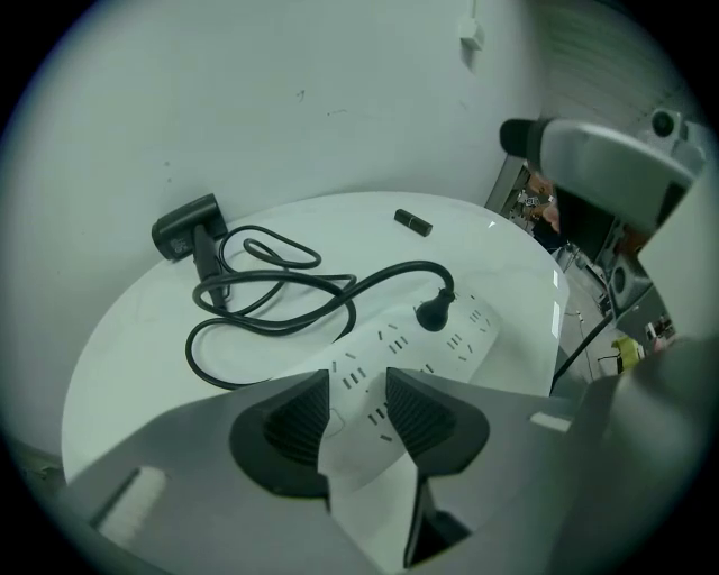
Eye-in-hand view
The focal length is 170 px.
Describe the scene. A gripper is held over a round white table against a pale wall. On the table are a black hair dryer with a coiled cord, a white power strip with a black plug at it, and a small dark oblong object. A pale robot arm and a cluttered room are visible on the right.
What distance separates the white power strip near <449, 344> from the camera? 120mm
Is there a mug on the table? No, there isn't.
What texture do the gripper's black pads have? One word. Ridged
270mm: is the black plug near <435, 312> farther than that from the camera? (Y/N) N
